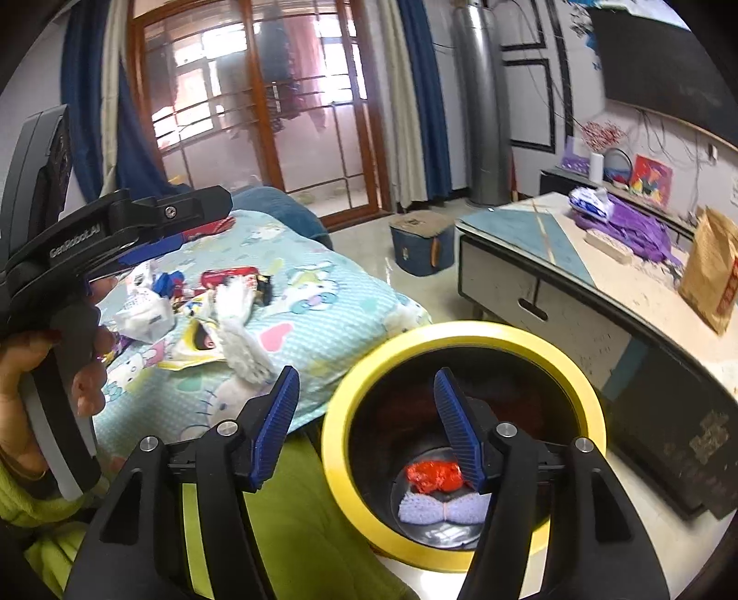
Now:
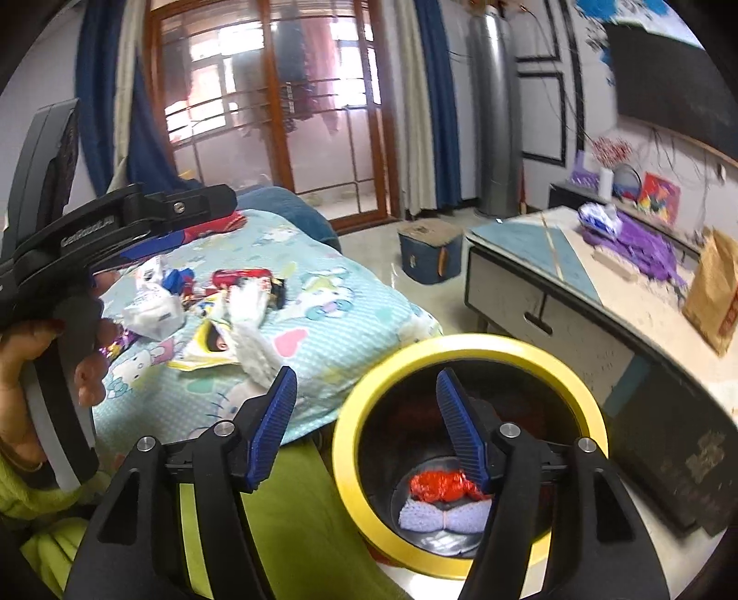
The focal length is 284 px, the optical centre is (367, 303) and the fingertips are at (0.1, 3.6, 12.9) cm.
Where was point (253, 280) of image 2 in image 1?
[239, 278]
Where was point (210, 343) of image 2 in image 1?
[198, 342]
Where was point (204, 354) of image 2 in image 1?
[192, 353]
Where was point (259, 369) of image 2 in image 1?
[244, 364]
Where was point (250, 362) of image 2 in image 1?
[235, 358]
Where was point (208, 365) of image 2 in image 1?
[196, 364]
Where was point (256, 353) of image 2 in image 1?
[241, 349]
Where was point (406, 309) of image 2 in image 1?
[391, 299]
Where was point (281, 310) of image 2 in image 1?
[267, 306]
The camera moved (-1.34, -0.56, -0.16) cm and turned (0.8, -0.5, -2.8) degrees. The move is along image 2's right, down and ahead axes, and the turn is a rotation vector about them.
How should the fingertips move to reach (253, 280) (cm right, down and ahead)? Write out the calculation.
Same point in image 1: (239, 278)
Lens distortion: too large to triangulate
Depth ≈ 31.0 cm
Right of the camera ≈ -13.2 cm
Down from the camera ≈ -2.6 cm
Offset = (right, down, depth) − fingertips = (-13.2, -2.6, 31.0) − (0.1, 3.6, 12.9) = (-13.3, -6.2, 18.1) cm
Between the fingers? no
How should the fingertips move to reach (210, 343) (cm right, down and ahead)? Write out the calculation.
Same point in image 1: (198, 342)
Lens distortion: too large to triangulate
Depth ≈ 24.8 cm
Right of the camera ≈ -15.5 cm
Down from the camera ≈ 3.9 cm
Offset = (right, down, depth) − fingertips = (-15.5, 3.9, 24.8) − (0.1, 3.6, 12.9) = (-15.6, 0.3, 11.9) cm
Between the fingers? no
